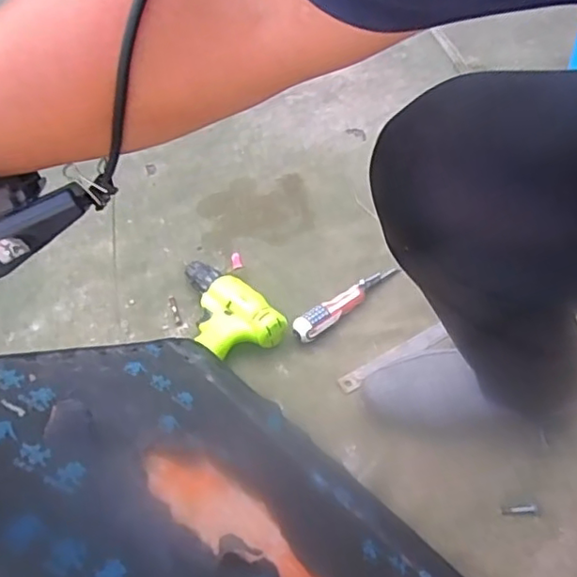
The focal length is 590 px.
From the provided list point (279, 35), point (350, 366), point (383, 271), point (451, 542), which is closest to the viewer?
point (279, 35)

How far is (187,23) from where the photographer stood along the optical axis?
9.89 inches

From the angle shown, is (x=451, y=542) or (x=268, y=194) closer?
(x=451, y=542)

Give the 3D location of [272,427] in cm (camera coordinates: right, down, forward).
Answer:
(-1.8, 14.9, 63.8)

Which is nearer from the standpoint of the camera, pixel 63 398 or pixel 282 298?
pixel 63 398

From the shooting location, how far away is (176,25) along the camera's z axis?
0.251 metres

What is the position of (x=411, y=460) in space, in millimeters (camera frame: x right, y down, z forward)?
(138, 193, 668)

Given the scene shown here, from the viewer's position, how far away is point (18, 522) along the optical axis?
0.356m

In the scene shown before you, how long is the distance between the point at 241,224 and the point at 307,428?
0.357 m

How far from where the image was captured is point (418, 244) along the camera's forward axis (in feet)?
1.276

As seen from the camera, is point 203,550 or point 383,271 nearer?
point 203,550

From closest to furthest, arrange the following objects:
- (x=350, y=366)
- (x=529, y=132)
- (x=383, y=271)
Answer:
(x=529, y=132), (x=350, y=366), (x=383, y=271)

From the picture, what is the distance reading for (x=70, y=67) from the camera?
25.7 cm

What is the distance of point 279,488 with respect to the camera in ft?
1.765

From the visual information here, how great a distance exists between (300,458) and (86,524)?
265 mm

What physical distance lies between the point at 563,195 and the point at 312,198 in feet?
1.983

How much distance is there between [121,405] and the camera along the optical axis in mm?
515

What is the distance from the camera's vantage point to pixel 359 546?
20.59 inches

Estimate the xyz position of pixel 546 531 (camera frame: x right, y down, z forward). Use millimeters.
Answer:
(273, 257, 630)

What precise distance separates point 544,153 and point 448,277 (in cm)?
10.5

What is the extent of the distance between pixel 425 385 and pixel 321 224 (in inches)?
12.88

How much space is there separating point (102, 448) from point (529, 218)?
34.0 centimetres

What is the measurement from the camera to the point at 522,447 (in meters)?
0.678
